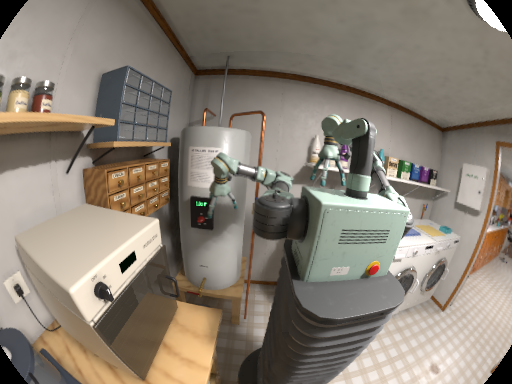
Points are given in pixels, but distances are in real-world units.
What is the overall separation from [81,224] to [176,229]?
124.2 cm

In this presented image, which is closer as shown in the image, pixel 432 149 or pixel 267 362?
pixel 267 362

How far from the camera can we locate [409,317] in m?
1.12

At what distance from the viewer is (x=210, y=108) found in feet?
4.85

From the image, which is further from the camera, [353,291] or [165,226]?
[165,226]

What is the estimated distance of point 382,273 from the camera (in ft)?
1.25

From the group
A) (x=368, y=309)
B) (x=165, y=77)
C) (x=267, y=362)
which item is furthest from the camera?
(x=165, y=77)

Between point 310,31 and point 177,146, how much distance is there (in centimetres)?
131.4

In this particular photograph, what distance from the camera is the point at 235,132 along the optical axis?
1.03 m

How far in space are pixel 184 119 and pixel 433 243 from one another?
2.53 meters

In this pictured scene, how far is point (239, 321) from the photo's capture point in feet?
4.21

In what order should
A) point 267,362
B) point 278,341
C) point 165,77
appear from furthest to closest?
point 165,77, point 267,362, point 278,341

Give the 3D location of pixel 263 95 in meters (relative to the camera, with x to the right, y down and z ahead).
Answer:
(0.067, -0.861, 1.445)

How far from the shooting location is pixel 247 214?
5.576ft

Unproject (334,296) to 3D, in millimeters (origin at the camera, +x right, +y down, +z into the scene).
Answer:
(176, 235, 330)

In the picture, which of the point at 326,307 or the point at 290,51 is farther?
the point at 290,51

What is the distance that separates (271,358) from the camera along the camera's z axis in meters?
0.46

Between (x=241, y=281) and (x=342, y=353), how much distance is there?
117.0 centimetres

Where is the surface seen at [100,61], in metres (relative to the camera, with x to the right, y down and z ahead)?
(-0.637, -0.535, 0.393)

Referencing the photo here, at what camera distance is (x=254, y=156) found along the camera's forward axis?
157.4cm

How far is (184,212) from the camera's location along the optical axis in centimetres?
113.3

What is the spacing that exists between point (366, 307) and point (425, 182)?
7.191ft

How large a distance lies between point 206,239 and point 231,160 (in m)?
0.65
